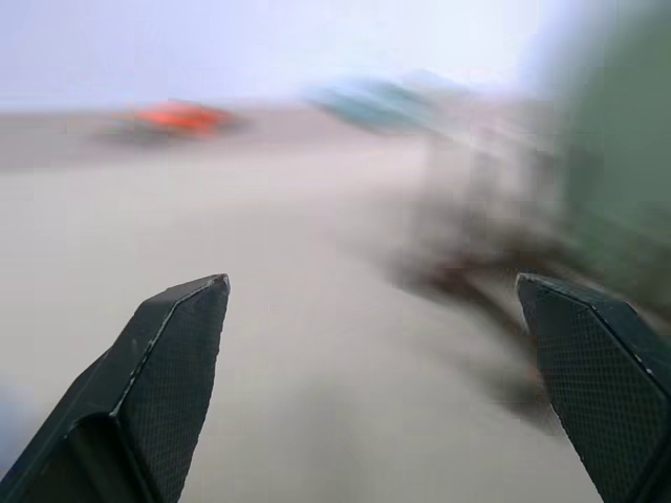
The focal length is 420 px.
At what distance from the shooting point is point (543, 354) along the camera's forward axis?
0.093 m

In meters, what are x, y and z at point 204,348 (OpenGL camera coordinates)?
(-0.027, -0.020, -0.085)

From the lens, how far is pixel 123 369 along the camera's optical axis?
0.061 m

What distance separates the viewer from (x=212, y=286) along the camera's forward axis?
90 millimetres

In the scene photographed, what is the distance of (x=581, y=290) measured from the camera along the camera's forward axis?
8.3cm

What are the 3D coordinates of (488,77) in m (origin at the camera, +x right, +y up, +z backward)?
(0.263, 0.306, -0.713)

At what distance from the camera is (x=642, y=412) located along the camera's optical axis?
0.203 feet

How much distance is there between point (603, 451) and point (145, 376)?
0.253ft

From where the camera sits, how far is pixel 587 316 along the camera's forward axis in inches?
2.95

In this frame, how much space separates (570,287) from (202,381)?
78 mm

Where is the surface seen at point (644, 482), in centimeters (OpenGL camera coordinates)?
(4.7, -3.5, -6.2)

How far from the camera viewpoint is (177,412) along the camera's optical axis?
0.071 m

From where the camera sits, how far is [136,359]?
0.062m

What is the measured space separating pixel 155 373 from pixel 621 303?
0.083 m

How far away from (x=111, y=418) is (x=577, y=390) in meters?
0.080

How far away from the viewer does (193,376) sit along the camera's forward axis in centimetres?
7.8

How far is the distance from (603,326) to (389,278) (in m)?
0.213

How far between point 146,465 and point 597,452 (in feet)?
0.248
